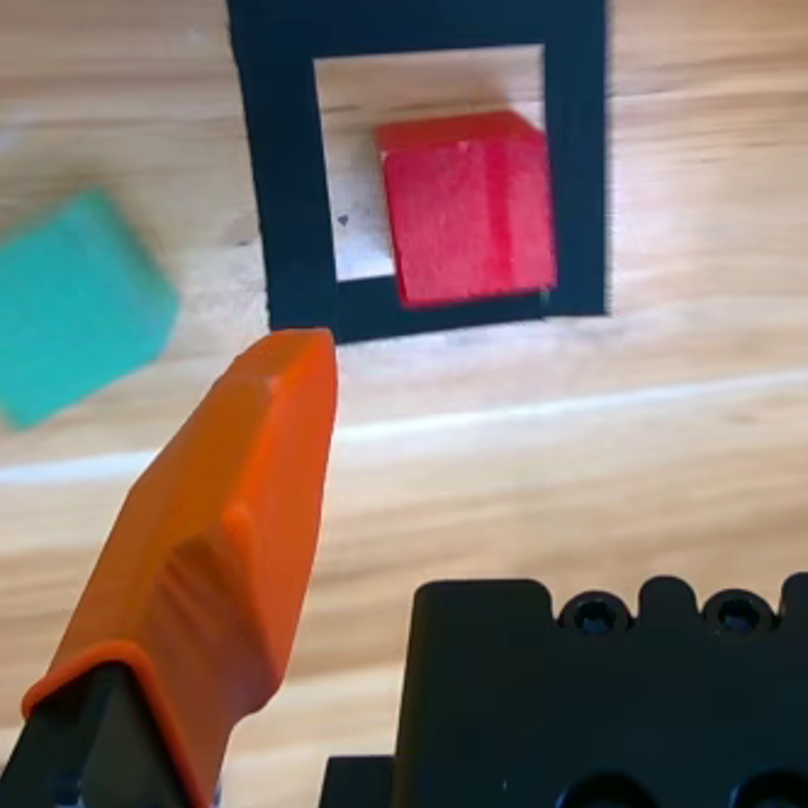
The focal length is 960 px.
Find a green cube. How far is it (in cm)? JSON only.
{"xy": [66, 307], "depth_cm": 22.3}
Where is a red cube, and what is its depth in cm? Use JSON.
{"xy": [466, 181], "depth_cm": 23.5}
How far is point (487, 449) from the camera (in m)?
0.306
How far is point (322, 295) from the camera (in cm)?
27.7
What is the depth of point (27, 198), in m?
0.251
